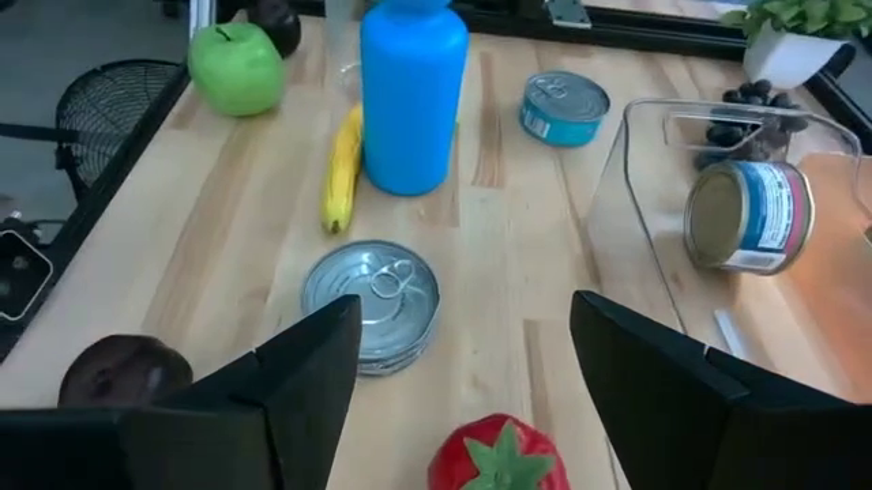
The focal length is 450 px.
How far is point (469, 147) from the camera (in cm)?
42.3
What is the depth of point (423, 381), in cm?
27.7
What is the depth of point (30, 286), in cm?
27.1
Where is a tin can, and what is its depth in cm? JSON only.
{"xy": [564, 104], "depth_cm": 42.9}
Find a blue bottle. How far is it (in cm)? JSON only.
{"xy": [413, 31], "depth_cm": 27.2}
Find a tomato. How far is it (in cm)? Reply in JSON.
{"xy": [497, 455], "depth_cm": 19.7}
